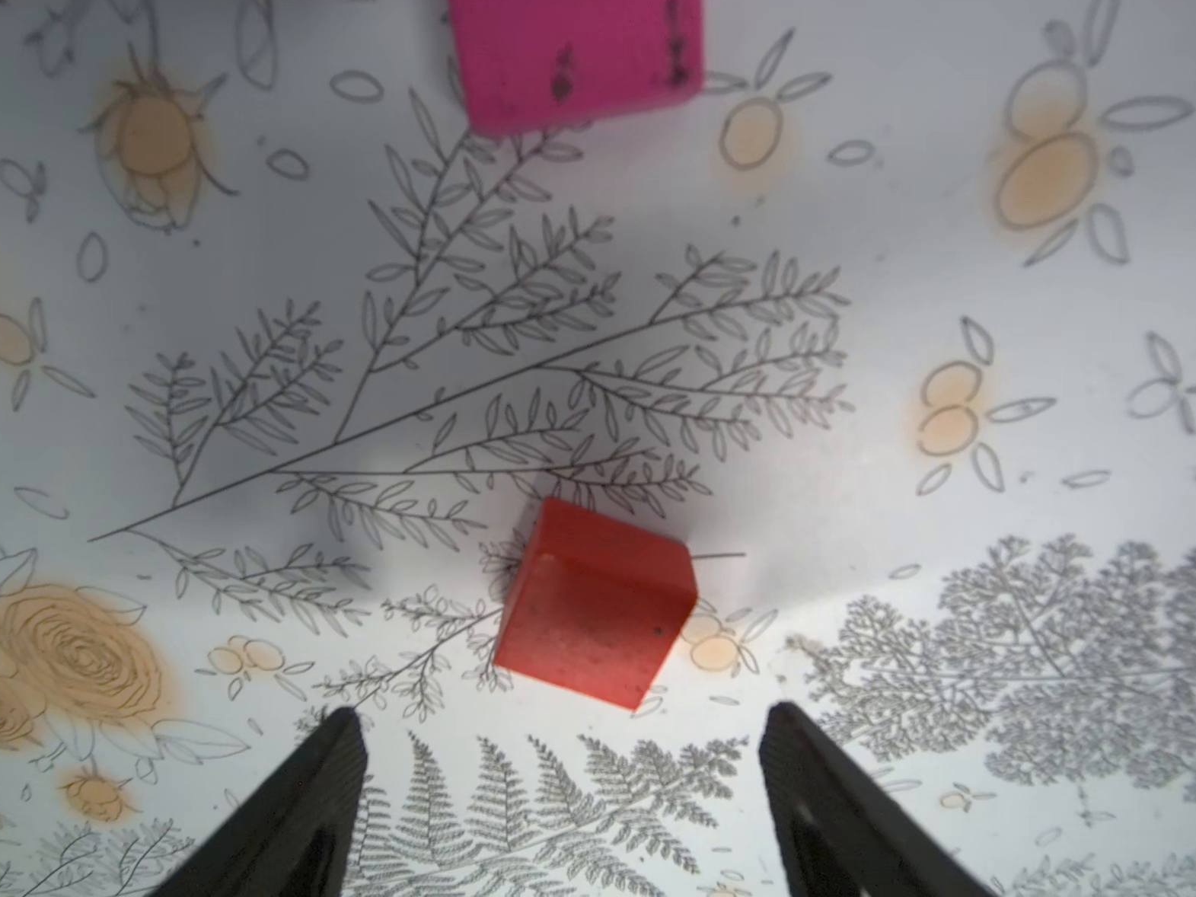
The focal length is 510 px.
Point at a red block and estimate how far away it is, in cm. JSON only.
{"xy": [603, 594], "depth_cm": 9.0}
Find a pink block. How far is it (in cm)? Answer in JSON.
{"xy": [567, 51], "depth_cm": 5.8}
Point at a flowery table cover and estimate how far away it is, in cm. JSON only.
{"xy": [866, 317], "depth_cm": 8.2}
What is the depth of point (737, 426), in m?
0.09
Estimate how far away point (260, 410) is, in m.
0.10
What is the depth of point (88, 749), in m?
0.14
